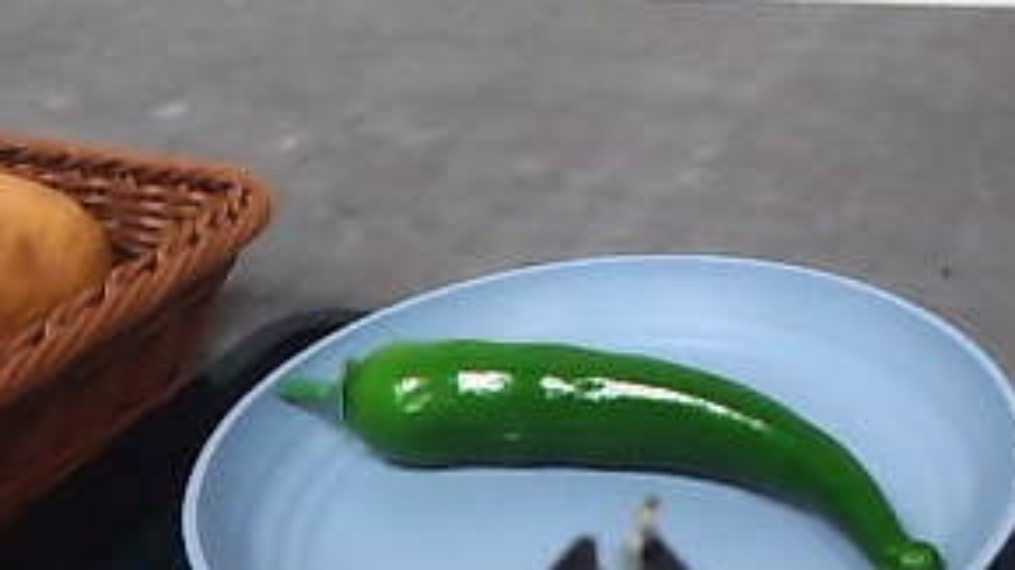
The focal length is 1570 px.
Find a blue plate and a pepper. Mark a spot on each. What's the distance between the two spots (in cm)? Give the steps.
Blue plate: pixel (358, 568), depth: about 37.7 cm
Pepper: pixel (442, 400), depth: about 39.8 cm
Difference in the image plane: about 4.2 cm
Depth difference = 39.8 - 37.7 = 2.1 cm
Distance = sqrt(difference in the image plane^2 + depth difference^2) = sqrt(4.2^2 + 2.1^2) = 4.7 cm
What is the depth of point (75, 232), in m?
0.445
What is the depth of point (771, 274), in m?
0.446
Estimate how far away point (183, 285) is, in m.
0.418
